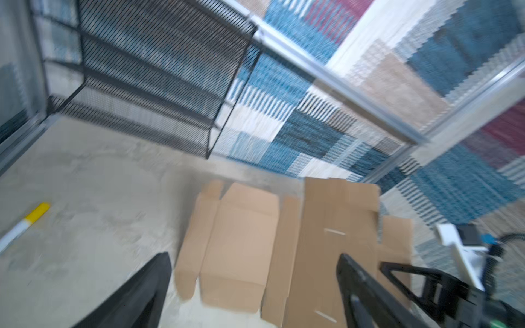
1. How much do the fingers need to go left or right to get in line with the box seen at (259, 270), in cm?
1.2 cm to the right
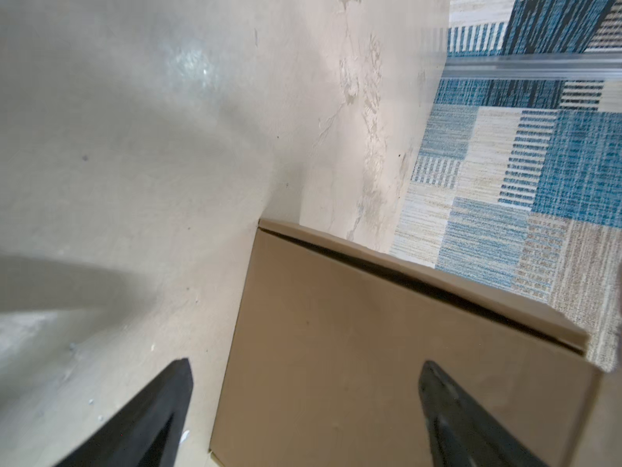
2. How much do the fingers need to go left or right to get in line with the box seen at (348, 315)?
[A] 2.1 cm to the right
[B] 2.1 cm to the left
[A] 2.1 cm to the right
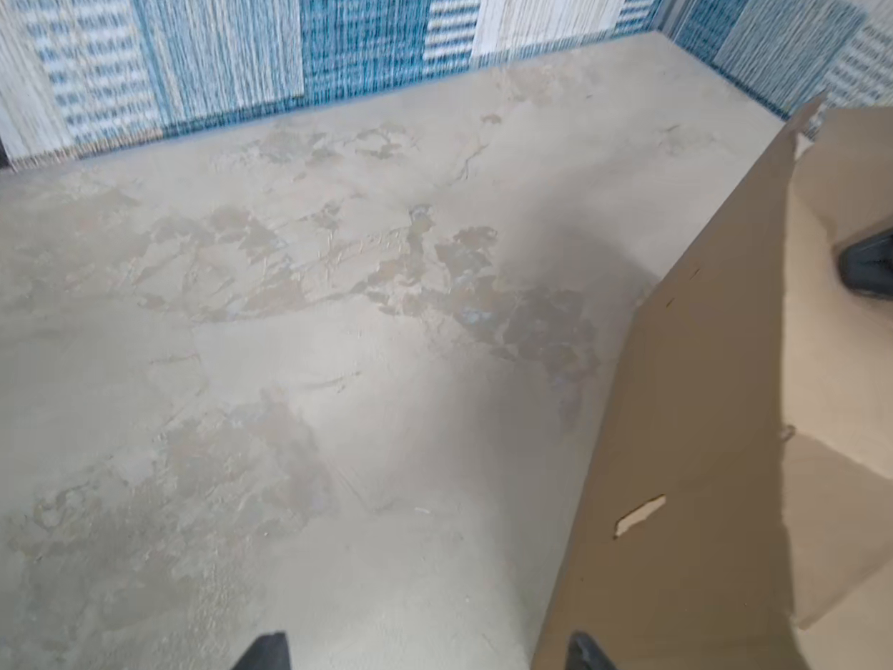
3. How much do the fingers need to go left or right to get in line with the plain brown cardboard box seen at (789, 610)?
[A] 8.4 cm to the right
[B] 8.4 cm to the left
[A] 8.4 cm to the right
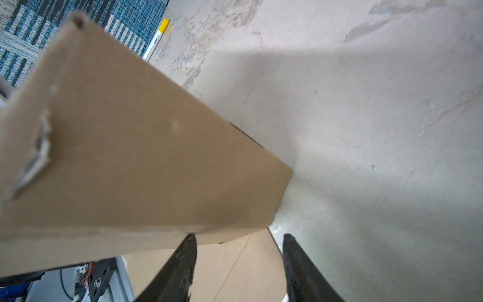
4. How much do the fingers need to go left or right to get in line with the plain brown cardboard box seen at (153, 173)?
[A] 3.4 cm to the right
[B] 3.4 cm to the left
[B] 3.4 cm to the left
